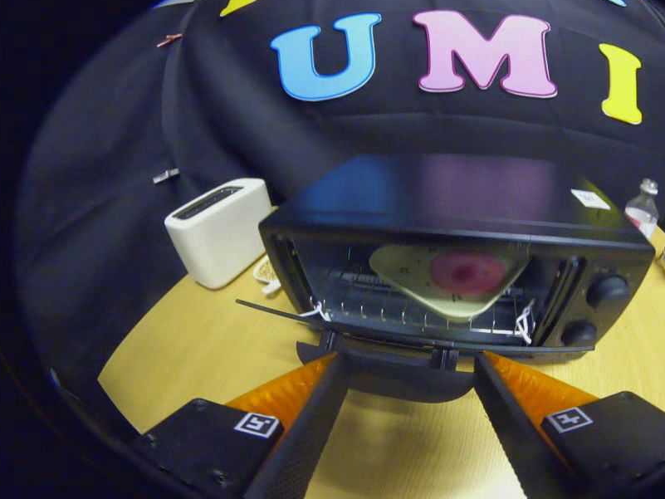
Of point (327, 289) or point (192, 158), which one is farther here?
point (192, 158)

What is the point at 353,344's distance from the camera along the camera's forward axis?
0.298 meters

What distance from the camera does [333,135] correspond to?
67.2 centimetres

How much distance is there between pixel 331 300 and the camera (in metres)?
0.328

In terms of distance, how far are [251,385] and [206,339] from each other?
0.136 meters

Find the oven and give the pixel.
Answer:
(457, 261)

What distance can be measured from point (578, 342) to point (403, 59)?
72.3cm

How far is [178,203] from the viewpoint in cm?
80.2

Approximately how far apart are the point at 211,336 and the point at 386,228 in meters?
0.355

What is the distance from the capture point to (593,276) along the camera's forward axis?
121 mm

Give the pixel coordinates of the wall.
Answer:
(117, 190)

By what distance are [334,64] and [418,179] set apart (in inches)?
22.71

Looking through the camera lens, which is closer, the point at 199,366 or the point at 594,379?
the point at 594,379

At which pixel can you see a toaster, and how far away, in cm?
[218, 230], 43.2 cm

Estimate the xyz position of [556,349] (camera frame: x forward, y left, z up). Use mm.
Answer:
(171, -198, -110)

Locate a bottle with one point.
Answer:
(642, 208)

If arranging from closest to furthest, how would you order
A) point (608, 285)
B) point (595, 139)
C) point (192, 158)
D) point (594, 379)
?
point (608, 285) < point (594, 379) < point (595, 139) < point (192, 158)

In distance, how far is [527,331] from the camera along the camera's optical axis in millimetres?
198

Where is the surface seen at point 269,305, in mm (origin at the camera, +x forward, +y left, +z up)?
(415, 103, -98)

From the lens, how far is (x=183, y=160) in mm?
780

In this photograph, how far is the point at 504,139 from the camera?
51.5 cm
